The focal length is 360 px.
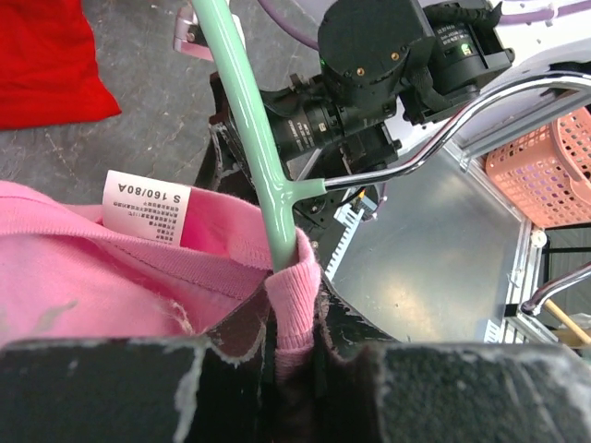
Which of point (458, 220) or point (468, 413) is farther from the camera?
point (458, 220)

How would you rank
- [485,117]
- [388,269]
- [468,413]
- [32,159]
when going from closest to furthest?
[468,413], [32,159], [388,269], [485,117]

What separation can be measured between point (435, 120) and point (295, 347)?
27.3 centimetres

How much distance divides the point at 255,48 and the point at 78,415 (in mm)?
655

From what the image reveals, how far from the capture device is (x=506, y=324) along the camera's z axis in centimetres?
72.1

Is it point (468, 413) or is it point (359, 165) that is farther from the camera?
point (359, 165)

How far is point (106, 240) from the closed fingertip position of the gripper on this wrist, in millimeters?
92

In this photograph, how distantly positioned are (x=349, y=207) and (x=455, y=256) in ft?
0.841

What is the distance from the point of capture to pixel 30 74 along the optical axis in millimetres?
412

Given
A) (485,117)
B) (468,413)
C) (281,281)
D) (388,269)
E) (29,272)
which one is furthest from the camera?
(485,117)

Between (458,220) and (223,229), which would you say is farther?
(458,220)

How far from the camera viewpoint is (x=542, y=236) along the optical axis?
87.3 cm

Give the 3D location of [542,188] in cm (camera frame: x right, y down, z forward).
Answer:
(51.9, -6.9, 76.6)

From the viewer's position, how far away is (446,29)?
0.271m

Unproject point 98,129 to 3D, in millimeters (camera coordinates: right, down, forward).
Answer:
(-254, -114, 447)

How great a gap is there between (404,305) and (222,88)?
458 mm

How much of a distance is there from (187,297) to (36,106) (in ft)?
1.253

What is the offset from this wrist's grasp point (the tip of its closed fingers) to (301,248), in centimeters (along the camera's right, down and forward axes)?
(0.2, -1.1, -4.5)

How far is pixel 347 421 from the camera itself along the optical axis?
33 mm

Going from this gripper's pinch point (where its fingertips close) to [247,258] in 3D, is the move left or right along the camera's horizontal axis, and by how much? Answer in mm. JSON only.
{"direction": "left", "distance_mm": 21}

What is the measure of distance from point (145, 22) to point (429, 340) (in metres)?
0.670

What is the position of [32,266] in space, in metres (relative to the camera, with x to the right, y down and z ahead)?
(-0.127, 0.021, 0.169)

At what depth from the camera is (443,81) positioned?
27.4 cm

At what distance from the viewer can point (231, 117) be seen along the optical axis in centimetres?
25.4

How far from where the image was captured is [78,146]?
43.1cm

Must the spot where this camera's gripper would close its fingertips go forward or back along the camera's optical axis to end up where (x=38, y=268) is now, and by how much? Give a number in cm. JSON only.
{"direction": "forward", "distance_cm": 2.0}

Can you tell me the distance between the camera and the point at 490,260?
752 mm
